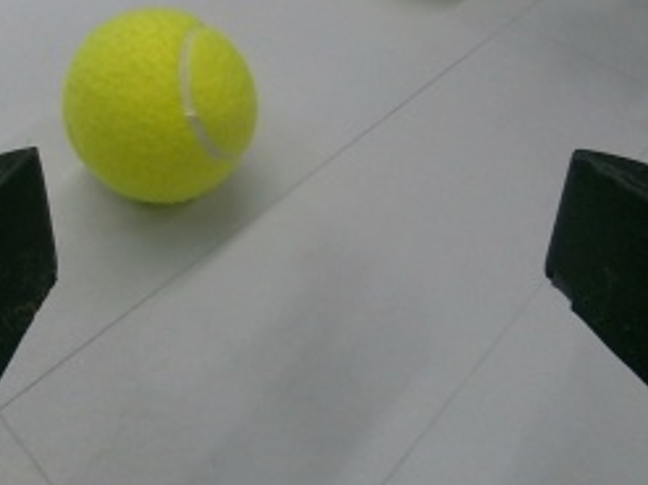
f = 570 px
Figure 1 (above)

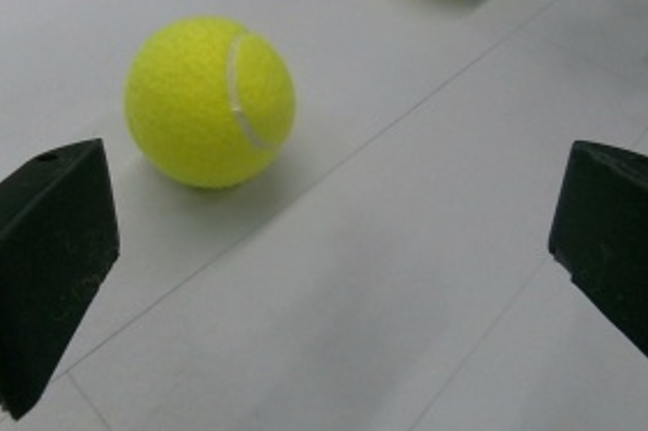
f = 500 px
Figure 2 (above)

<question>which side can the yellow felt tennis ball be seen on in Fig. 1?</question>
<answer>left</answer>
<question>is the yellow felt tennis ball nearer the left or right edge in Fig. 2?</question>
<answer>left</answer>
